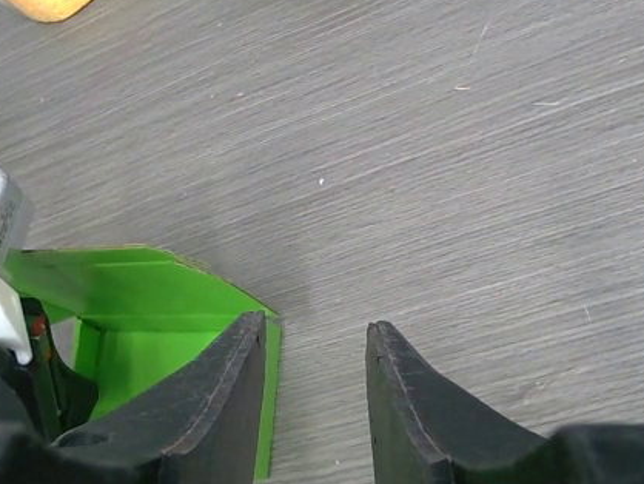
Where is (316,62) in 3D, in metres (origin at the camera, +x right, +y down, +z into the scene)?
(-0.003, -0.113, 0.385)

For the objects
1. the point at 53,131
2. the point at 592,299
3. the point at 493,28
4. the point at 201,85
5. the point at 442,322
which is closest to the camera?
the point at 592,299

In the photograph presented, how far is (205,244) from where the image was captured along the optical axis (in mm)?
369

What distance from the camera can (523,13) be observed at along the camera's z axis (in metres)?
0.346

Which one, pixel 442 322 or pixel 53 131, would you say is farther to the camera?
pixel 53 131

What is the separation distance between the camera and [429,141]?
1.116 feet

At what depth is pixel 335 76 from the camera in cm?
37.7

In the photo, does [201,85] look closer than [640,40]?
No

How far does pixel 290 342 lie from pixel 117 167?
0.183 meters

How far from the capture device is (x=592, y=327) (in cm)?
27.9

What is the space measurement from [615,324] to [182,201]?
0.258 m

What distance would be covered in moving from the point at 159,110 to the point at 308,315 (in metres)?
0.189

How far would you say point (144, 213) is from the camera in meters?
0.393

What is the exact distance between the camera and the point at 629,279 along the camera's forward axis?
28.1 cm

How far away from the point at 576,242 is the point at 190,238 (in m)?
0.221

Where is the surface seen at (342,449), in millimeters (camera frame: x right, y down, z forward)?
(10, 104, 300)

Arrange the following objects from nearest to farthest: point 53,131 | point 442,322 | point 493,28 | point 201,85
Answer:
point 442,322 < point 493,28 < point 201,85 < point 53,131

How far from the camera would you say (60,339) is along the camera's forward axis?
383mm

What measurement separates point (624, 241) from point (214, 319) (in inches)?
8.17

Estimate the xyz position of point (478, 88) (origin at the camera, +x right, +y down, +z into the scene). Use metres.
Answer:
(0.088, -0.086, 0.340)

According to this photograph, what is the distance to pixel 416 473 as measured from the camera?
6.9 centimetres

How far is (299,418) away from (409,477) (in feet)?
0.815
